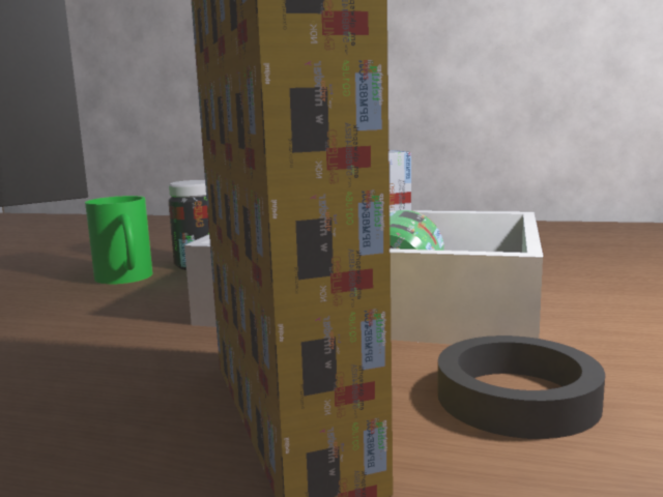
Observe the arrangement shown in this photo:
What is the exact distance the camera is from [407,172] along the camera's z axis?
2.708 ft

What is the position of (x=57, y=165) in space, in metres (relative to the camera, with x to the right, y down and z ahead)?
(-0.241, -0.073, 0.538)

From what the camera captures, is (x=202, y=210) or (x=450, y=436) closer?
(x=450, y=436)

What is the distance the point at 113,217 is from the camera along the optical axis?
693 millimetres

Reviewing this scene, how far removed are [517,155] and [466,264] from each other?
1.978 ft

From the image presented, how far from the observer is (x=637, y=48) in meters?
0.946

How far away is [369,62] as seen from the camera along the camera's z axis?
0.258 meters

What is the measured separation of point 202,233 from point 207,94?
0.381m

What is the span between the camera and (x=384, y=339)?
0.287m

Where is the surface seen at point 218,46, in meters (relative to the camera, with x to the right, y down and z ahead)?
(-0.061, -0.108, 0.329)

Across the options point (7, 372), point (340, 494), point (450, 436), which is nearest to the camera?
point (340, 494)

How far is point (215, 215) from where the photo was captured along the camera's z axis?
0.401 meters

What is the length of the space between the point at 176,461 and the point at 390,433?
4.98 inches

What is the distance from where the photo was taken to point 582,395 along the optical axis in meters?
0.356

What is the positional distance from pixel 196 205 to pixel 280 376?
495mm

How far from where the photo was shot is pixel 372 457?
29.8 centimetres

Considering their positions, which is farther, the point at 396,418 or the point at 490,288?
the point at 490,288

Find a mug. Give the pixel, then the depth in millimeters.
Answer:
[113,238], 697 millimeters
